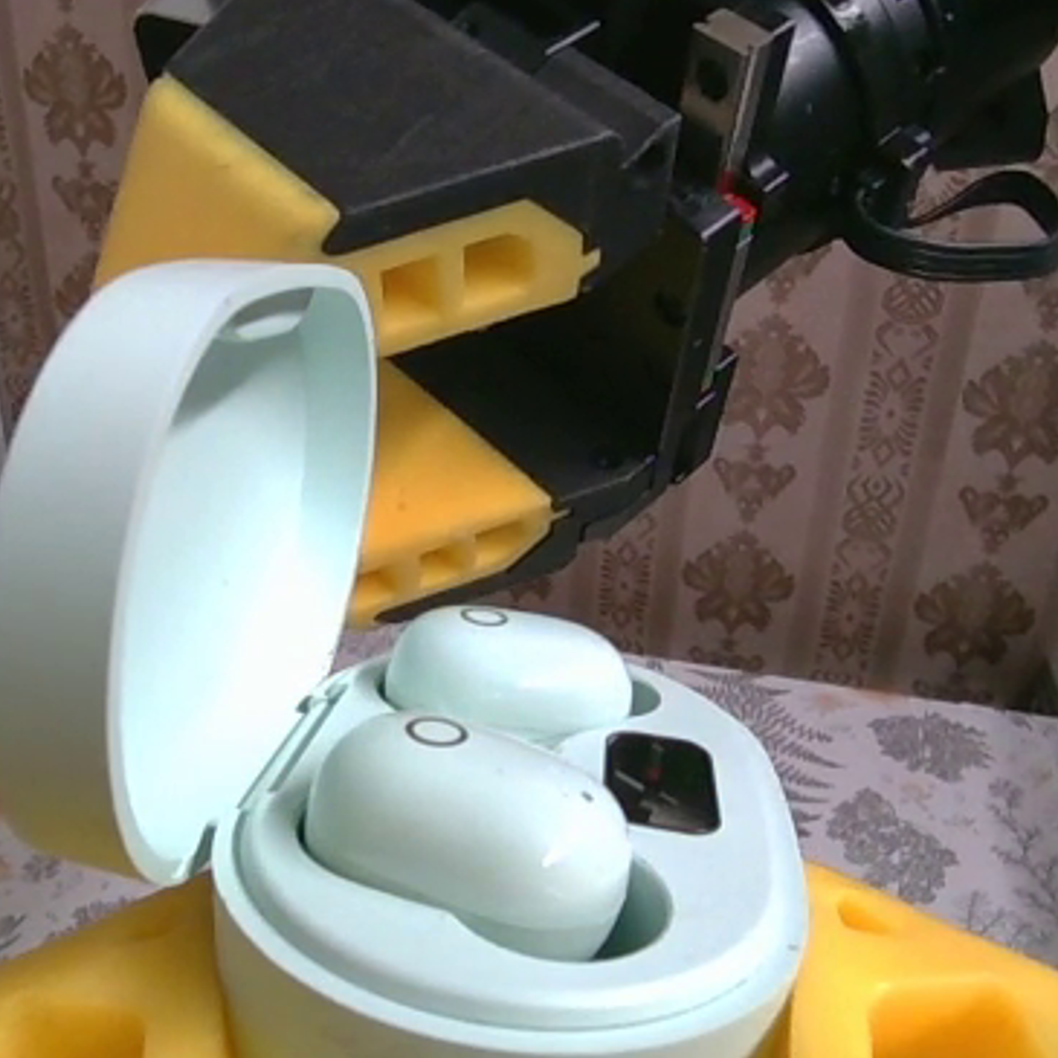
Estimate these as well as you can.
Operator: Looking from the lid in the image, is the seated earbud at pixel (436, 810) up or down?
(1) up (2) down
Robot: 2
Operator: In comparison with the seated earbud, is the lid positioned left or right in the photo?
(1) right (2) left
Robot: 2
